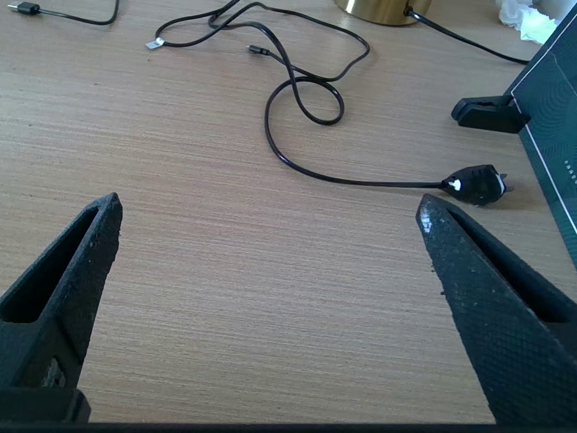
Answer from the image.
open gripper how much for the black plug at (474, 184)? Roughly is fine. It's about 4 centimeters across.
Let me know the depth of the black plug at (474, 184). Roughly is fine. Somewhere near 29 centimeters.
